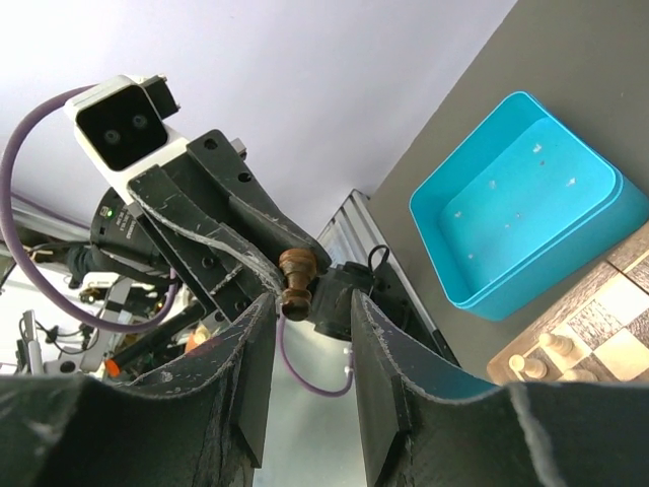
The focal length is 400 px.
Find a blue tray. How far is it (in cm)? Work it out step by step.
Pixel: (523, 203)
Endpoints: (446, 292), (587, 146)
Span in pixels = √((587 − 446)² + (292 − 146)²) = 203 px
Real span ≈ 20.4 cm
Depth = focal length × real span / span in pixels = 400 × 20.4 / 203 = 40.2 cm
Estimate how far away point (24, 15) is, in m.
0.507
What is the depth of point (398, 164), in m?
0.676
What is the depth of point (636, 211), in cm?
32.2
